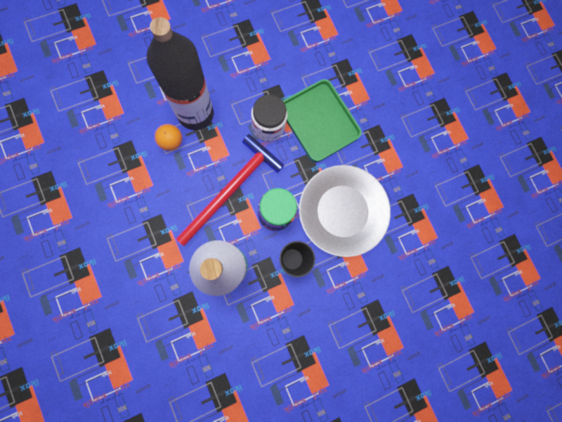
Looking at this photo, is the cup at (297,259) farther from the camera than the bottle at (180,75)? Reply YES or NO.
YES
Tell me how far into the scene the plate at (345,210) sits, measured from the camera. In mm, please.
823 mm
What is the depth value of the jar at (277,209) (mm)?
701 mm
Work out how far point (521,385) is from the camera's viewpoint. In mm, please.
797 mm
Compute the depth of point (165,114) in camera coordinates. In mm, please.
830 mm
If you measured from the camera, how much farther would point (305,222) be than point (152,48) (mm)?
231 mm
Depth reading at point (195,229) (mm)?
773 mm
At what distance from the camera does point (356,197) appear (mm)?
829 mm
